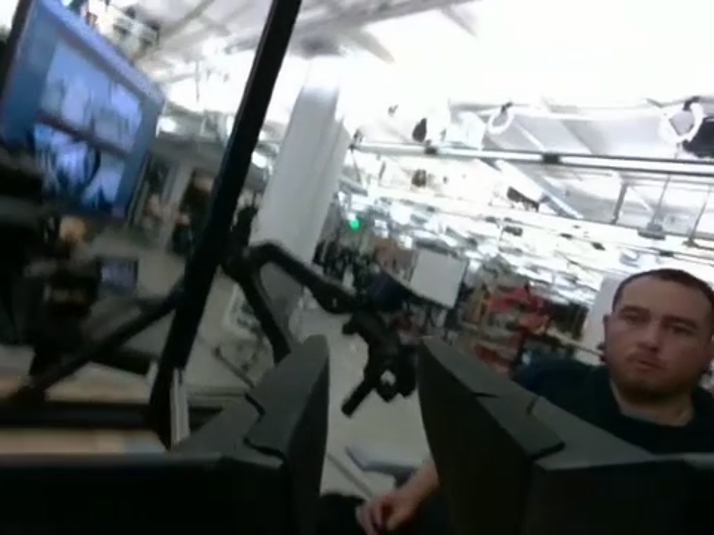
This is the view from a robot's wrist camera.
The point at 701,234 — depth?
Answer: 440 cm
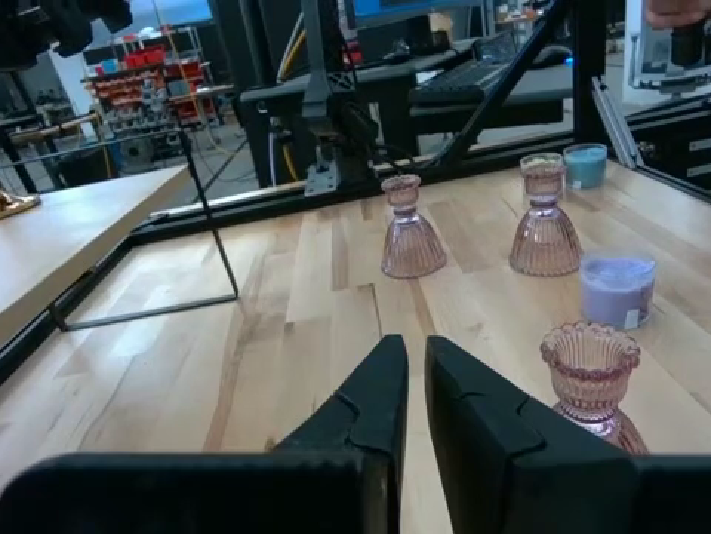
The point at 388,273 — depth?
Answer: 49 cm
